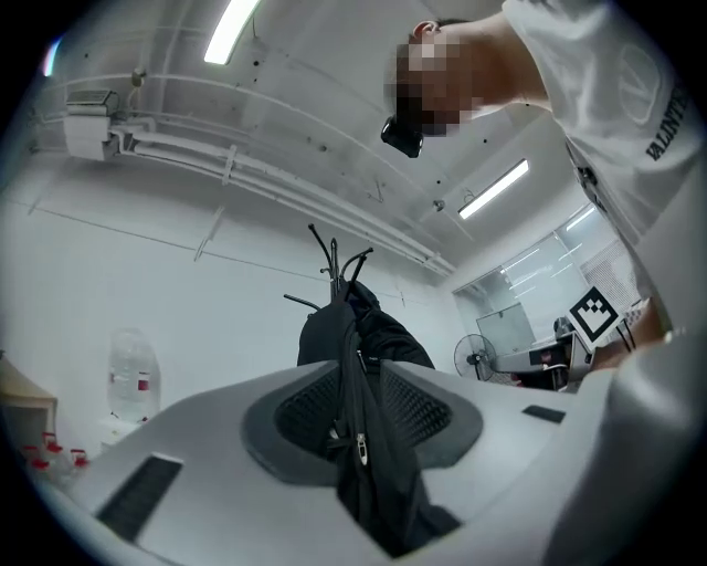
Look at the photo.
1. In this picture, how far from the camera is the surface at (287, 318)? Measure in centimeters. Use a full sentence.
The estimated depth of the surface at (287, 318) from the camera is 137.2 centimeters.
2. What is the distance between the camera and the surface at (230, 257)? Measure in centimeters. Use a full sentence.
The estimated depth of the surface at (230, 257) from the camera is 127.7 centimeters.
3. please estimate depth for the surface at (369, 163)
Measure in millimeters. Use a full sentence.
Relative to the camera, the surface at (369, 163) sits at a depth of 2208 millimeters.
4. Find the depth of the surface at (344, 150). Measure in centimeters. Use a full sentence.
Measured from the camera, the surface at (344, 150) is 202.4 centimeters away.
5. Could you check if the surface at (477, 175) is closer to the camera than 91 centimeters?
No.
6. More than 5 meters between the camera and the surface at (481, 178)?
No.
